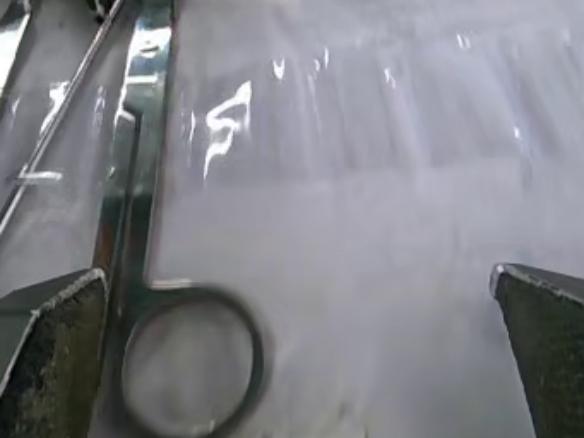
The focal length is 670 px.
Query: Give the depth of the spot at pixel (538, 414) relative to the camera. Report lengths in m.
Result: 0.081 m
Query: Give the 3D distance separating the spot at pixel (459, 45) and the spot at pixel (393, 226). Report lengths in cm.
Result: 4.5 cm
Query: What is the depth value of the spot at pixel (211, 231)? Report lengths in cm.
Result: 10.8 cm
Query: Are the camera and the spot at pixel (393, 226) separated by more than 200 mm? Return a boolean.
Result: False
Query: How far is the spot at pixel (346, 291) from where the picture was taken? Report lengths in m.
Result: 0.100 m
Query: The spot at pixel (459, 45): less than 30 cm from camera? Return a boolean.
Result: True
